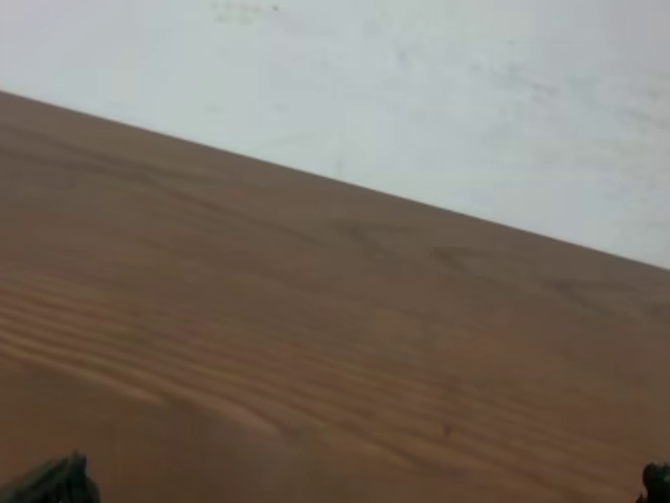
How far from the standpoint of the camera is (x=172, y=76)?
0.595 m

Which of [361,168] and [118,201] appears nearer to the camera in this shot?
[118,201]

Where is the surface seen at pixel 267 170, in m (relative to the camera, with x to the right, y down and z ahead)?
(-0.065, -0.079, 0.604)

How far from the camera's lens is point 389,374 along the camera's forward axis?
1.225 feet

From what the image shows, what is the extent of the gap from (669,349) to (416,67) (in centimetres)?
33.3

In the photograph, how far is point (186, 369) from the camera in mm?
343

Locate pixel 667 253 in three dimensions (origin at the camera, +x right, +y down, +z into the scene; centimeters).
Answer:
(35.2, 0.1, 60.8)

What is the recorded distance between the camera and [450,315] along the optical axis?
44.7cm

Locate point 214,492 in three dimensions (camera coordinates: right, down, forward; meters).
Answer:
(-0.056, 0.112, 0.277)

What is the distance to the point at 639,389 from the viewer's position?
414mm

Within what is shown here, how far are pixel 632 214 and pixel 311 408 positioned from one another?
42.8cm

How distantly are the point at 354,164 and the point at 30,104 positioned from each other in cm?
32.4

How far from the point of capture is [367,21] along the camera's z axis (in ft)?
1.795

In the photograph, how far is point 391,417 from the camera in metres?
0.341

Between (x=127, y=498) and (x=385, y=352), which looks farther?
(x=385, y=352)

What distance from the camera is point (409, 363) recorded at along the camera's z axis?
0.386 metres

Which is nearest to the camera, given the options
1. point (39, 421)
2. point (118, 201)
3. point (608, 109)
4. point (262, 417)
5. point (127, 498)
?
point (127, 498)

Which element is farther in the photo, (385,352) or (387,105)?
(387,105)

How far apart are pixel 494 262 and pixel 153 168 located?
0.319m

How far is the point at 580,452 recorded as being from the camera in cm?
34.7

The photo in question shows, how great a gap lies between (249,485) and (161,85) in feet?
1.428

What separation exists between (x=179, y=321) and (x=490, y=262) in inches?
11.38

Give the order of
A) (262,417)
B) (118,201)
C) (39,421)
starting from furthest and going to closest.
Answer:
1. (118,201)
2. (262,417)
3. (39,421)
